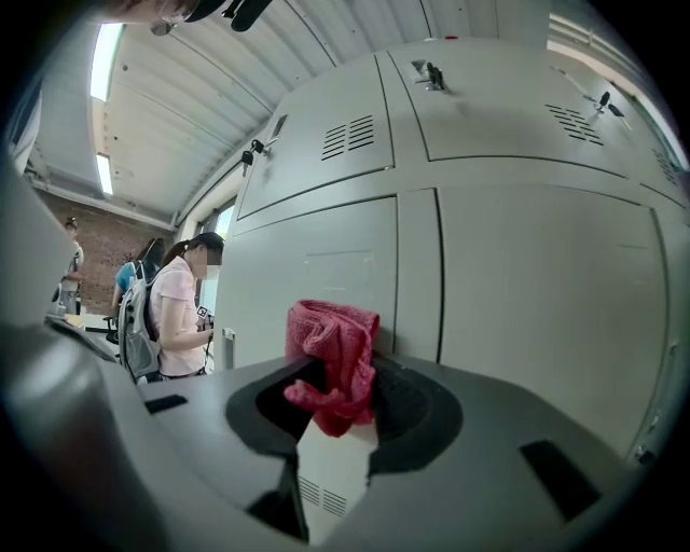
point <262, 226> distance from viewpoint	19.9 cm
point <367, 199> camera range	13.5 cm
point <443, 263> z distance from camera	9.9 cm
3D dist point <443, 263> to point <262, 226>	21.1 cm
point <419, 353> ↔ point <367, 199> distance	12.7 cm
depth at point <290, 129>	23.0 cm
